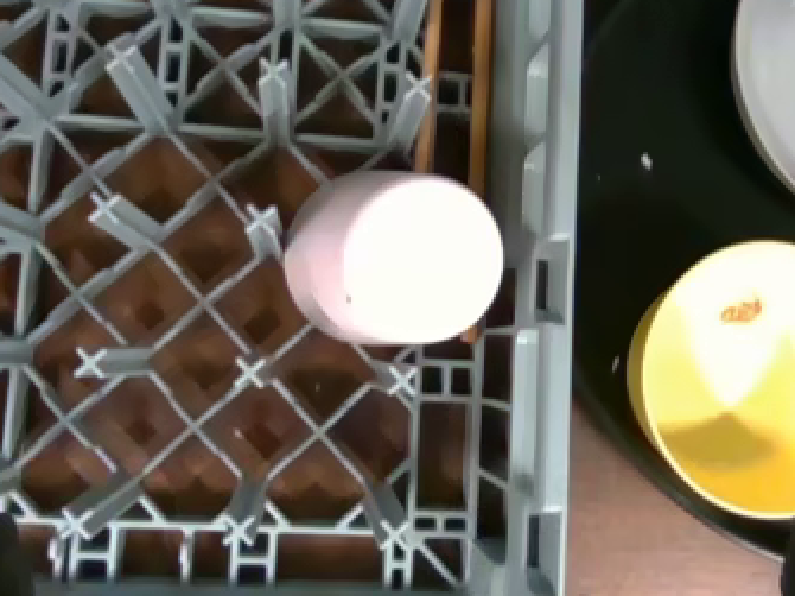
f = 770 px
For the wooden chopsticks located at <482, 65>, give the up-or-down offset from the gripper's boresight in the wrist image.
up by 4 mm
Sideways move to line up with the wooden chopsticks located at <482, 65>, please.
A. left by 33 mm
B. right by 33 mm
B
how far ahead of the gripper tips is the wooden chopsticks located at <482, 65> along its axis
A. 295 mm
B. 975 mm
C. 537 mm
A
